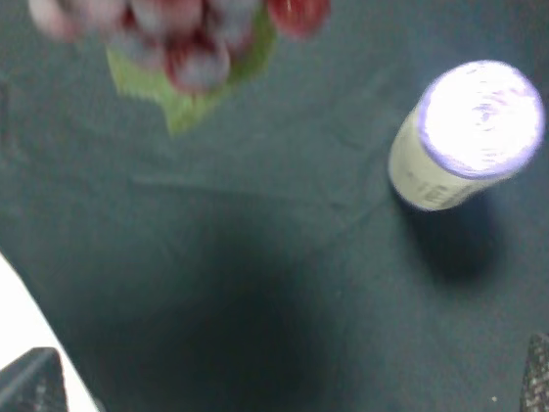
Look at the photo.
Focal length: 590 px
What distance is the spot at pixel (475, 41) from the camera at, in cm?
=> 45.8 centimeters
What distance is the spot at pixel (146, 101) from the camera at, in cm?
=> 45.2 centimeters
What distance is the spot at pixel (376, 33) from the camera at, in cm?
=> 45.9 centimeters
What distance is the spot at pixel (415, 51) from the camera at, in cm?
=> 45.7 centimeters
